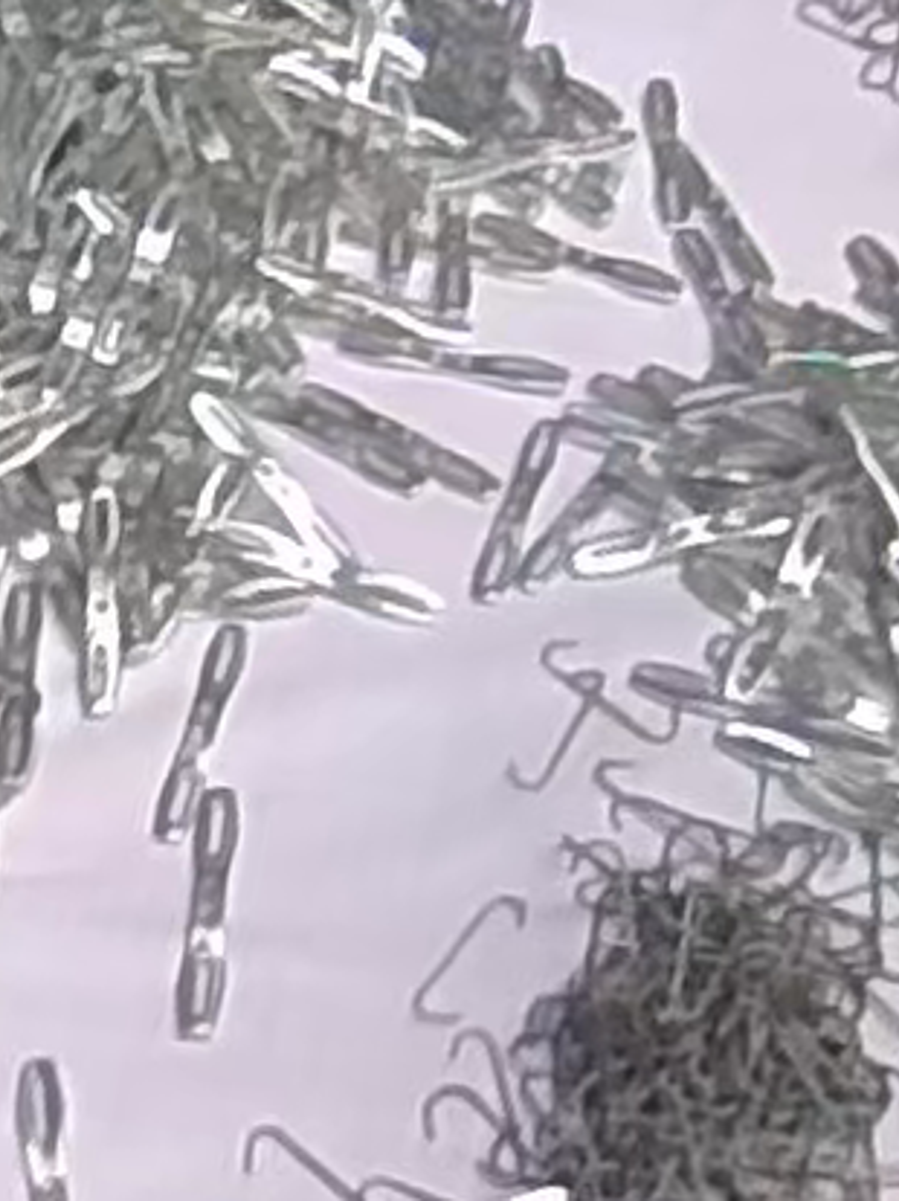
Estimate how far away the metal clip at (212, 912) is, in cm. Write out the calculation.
Edges: (220, 787), (195, 1040)
Physical span: about 6.4 cm
Apparent span = sqrt((220 - 195)^2 + (1040 - 787)^2) = 254 px
Focal length: about 2170 px
Depth = focal length * physical span / apparent span = 2170 * 6.4 / 254 = 54.7 cm
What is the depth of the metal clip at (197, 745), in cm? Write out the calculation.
Edges: (236, 623), (165, 841)
Physical span: about 6.1 cm
Apparent span = sqrt((236 - 165)^2 + (841 - 623)^2) = 229 px
Depth = focal length * physical span / apparent span = 2170 * 6.1 / 229 = 57.8 cm
